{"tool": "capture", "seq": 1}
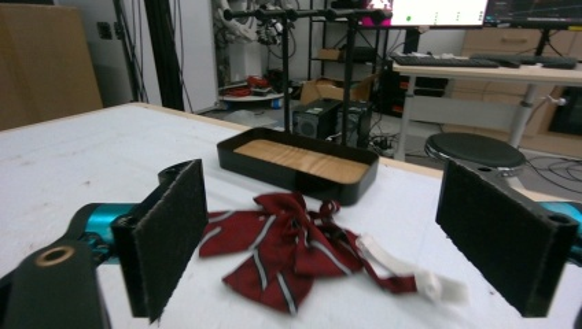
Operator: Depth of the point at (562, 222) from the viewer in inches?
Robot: 2.4 inches from the camera.
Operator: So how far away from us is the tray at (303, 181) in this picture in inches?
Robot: Estimated at 13.1 inches.
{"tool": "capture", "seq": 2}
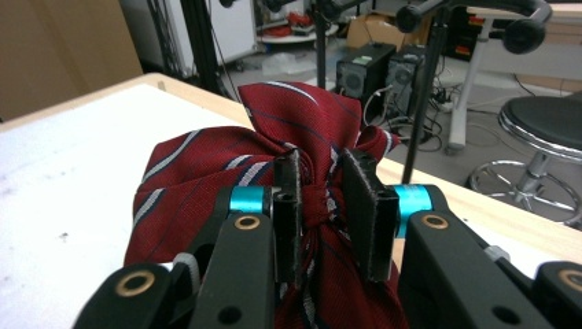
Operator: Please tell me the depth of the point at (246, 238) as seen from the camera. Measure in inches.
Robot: Approximately 2.4 inches.
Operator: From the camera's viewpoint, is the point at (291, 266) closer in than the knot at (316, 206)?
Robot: yes
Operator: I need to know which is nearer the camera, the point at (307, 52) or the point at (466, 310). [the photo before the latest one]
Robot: The point at (466, 310), I think.
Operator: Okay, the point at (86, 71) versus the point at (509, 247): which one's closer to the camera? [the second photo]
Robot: the point at (509, 247)
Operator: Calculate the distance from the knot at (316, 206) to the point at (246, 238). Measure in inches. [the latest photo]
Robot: I get 1.8 inches.
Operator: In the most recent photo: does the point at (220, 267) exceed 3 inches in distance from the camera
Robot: no
